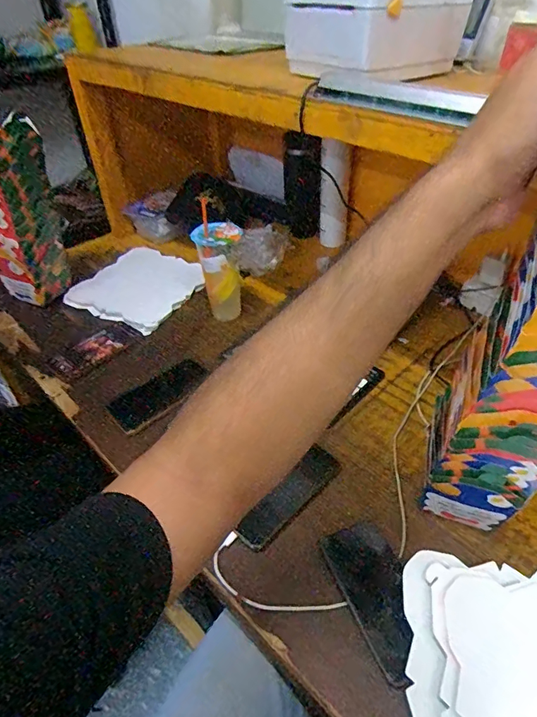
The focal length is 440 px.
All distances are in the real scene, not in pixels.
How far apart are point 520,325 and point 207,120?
1.143 metres

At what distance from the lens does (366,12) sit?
551mm

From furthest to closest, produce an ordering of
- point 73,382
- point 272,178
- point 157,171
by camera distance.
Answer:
point 272,178
point 157,171
point 73,382

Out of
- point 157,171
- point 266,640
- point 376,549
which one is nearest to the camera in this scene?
point 266,640

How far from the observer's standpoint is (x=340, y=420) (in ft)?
2.257

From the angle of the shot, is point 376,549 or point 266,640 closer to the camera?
point 266,640

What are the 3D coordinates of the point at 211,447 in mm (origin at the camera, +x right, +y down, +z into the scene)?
(-38, 62, 304)

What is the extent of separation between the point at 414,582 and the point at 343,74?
631 millimetres

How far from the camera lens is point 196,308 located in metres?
0.913

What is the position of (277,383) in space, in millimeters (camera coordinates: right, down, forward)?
(7, 18, 303)

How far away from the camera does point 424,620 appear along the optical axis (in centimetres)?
43.7

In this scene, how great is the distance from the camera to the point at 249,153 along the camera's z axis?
129.7cm

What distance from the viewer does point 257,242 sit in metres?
1.051

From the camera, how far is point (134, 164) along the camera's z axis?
115.6 cm

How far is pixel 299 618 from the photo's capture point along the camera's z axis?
1.560 feet

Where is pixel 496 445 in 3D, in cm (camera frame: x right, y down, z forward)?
(21.8, 8.4, 41.6)

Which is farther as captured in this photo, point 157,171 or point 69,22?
point 69,22

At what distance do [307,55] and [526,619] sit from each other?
0.758m

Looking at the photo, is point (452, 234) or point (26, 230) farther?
point (26, 230)

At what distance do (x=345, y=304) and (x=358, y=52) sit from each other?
46.1 cm

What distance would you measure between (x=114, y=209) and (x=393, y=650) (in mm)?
1136

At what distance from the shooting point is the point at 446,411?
470 mm

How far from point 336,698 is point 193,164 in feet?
4.122
